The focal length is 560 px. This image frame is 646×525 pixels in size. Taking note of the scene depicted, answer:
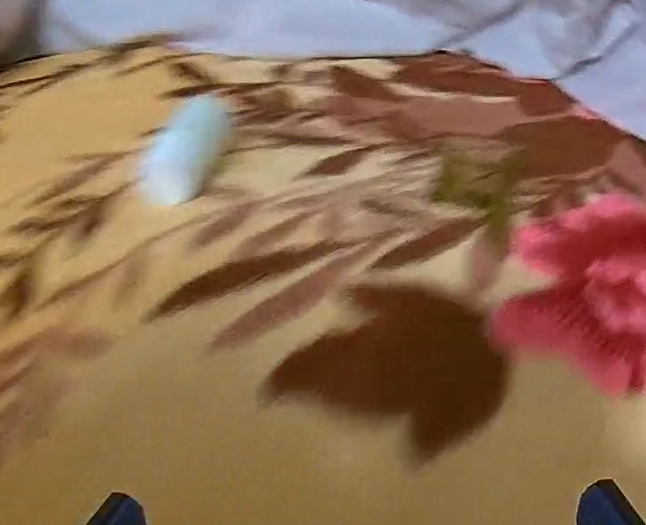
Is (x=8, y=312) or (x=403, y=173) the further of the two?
(x=403, y=173)

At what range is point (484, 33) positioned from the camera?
0.46 metres

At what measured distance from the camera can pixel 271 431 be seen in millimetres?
217

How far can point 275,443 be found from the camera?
0.21m

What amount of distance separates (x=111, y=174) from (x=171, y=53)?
213 millimetres

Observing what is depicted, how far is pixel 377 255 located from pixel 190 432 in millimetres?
129

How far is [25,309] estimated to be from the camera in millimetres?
276

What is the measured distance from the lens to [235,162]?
366 millimetres

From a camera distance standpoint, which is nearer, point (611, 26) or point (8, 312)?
point (8, 312)

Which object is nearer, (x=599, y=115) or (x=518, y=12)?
(x=599, y=115)

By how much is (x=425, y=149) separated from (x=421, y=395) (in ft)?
0.65

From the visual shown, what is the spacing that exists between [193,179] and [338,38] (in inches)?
9.32

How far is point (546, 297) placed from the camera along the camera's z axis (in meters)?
0.26

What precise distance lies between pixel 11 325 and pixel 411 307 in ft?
0.69

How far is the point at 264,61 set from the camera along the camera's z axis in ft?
1.58

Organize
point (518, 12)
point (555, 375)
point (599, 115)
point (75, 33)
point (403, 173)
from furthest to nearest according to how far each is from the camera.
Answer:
point (75, 33) > point (518, 12) > point (599, 115) > point (403, 173) > point (555, 375)

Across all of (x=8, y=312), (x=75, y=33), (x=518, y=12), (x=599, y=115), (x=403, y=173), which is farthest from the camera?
(x=75, y=33)

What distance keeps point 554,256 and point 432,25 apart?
0.920ft

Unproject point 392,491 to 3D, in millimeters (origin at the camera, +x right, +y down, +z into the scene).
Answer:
(25, 84, 193)

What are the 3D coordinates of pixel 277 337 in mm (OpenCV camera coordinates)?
(-21, 34, 253)

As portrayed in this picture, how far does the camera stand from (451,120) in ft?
1.31

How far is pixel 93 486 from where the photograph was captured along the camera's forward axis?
19.5 centimetres

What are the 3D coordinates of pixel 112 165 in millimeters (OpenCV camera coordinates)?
(-149, -72, 377)
